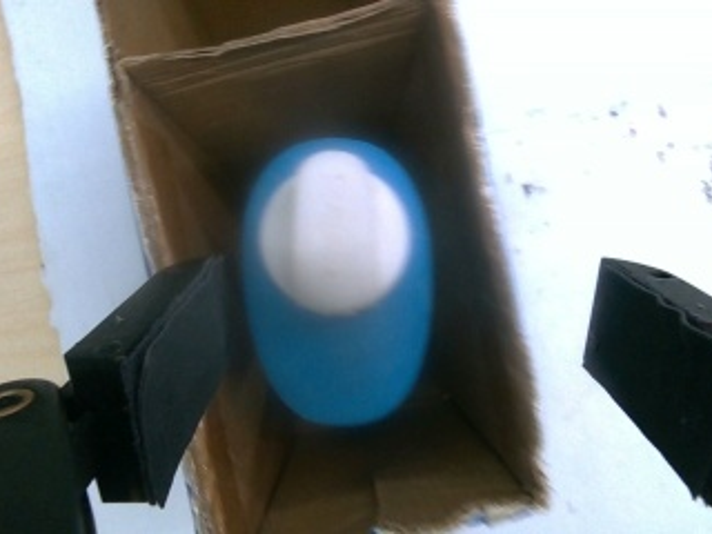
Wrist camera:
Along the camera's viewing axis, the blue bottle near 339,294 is 10.4 cm out.
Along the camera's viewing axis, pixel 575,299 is 29.6 cm out.
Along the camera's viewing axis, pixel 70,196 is 30.4 cm out.
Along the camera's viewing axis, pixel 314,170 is 9.9 cm out.
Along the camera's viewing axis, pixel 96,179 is 30.4 cm out.
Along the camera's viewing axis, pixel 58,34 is 31.1 cm out.
